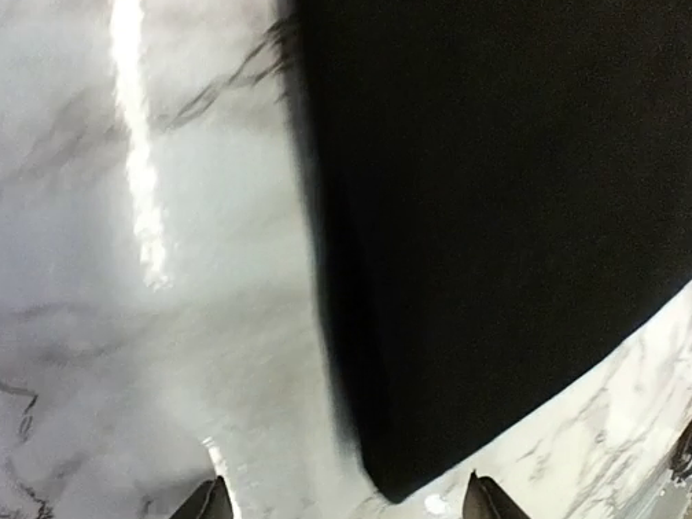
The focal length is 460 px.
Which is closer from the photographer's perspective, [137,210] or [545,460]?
[137,210]

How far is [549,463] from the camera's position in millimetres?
183

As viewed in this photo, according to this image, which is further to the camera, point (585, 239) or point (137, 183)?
point (585, 239)

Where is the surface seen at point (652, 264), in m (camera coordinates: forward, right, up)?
(0.185, 0.144, -0.002)

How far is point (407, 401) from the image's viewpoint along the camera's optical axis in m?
0.118

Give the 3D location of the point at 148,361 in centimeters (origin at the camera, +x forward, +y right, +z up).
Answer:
(8.3, -3.8, -2.0)

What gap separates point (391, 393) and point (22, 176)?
97 mm

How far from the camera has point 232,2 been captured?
7.8cm

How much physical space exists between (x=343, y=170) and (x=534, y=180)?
63mm

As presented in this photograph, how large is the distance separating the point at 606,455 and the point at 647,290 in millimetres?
105

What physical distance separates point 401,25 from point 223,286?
0.068 m

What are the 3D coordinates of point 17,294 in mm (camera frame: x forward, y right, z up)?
(68, -58, -6)

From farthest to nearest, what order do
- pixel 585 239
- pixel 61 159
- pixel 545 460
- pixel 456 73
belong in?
pixel 545 460, pixel 585 239, pixel 456 73, pixel 61 159

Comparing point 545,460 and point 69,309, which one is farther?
point 545,460

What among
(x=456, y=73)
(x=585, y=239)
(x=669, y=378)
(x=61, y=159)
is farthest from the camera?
(x=669, y=378)

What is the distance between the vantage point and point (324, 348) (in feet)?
0.343

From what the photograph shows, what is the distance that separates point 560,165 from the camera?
0.132 m

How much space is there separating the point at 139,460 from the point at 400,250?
0.246ft

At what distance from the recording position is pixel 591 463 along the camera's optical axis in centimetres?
21.4

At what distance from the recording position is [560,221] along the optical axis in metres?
0.137

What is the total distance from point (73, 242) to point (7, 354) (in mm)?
25

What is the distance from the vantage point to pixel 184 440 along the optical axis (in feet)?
0.296

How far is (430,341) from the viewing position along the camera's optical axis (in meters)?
0.117
